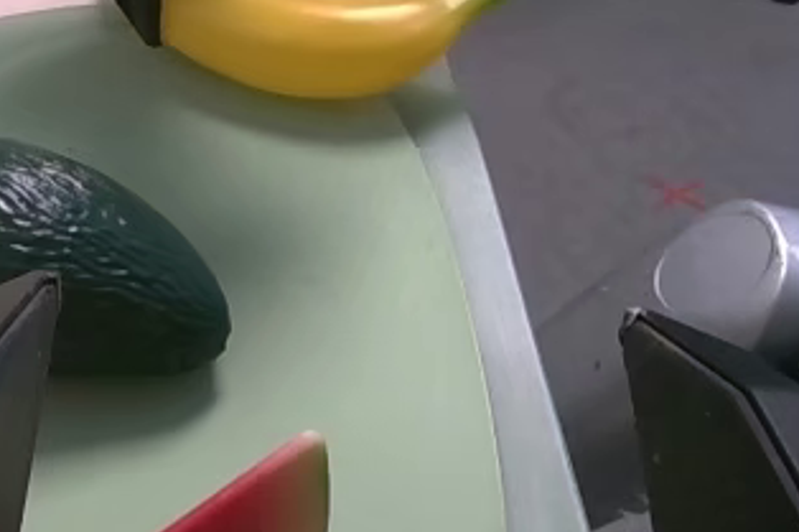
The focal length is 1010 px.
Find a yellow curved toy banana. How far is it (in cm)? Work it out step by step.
Location: (283, 39)
Edge pixels: (164, 2), (451, 42)
Apparent size = √((451 - 164)² + (42 - 2)²) = 290 px
Actual size ≈ 9.9 cm
Depth = focal length × actual size / apparent size = 1010 × 9.9 / 290 = 34.5 cm
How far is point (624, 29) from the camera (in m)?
1.569
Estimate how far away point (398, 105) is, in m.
0.340
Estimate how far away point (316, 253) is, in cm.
29.2
